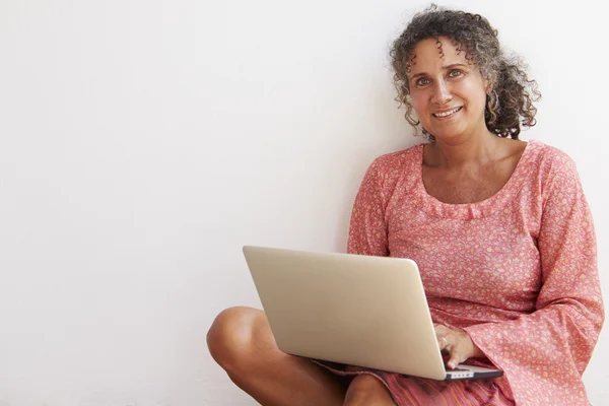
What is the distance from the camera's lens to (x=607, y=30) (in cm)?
195

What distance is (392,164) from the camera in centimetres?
199

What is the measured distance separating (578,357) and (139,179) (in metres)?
1.10

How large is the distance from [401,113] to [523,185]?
0.40 metres

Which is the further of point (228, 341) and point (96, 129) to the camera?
point (96, 129)

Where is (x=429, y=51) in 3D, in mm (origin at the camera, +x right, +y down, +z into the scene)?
(269, -326, 1834)

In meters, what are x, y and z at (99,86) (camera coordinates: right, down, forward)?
(-0.50, -0.28, 2.09)

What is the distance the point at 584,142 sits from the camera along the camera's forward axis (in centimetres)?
200

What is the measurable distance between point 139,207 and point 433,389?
0.92 meters

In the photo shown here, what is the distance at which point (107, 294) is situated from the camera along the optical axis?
2168mm

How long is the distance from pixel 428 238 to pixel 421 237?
18 mm

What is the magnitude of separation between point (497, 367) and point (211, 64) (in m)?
0.98

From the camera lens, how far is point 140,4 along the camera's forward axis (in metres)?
2.05

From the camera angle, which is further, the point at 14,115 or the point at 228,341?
the point at 14,115

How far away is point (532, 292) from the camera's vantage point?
1767 millimetres

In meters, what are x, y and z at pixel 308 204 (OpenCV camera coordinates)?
(0.01, 0.00, 2.10)

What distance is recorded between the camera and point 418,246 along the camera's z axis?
1.86 m

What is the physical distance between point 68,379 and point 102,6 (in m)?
0.95

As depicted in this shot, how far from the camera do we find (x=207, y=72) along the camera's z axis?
6.78 feet

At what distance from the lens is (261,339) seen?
5.81 ft
